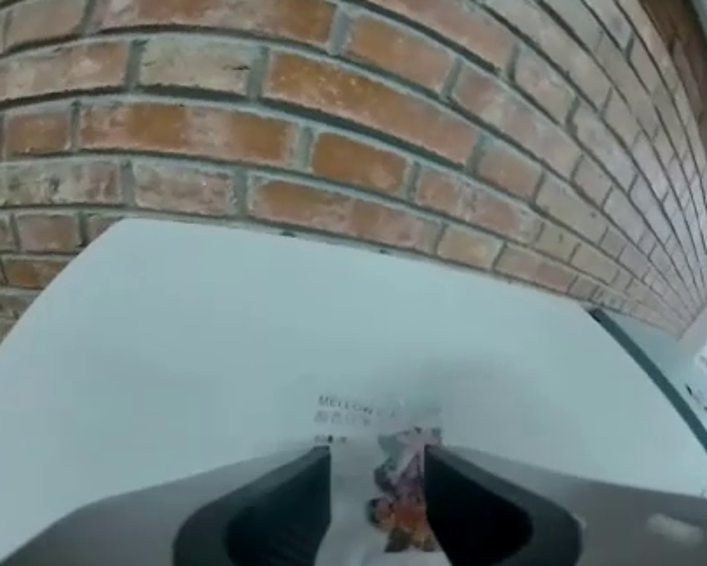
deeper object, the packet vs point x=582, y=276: point x=582, y=276
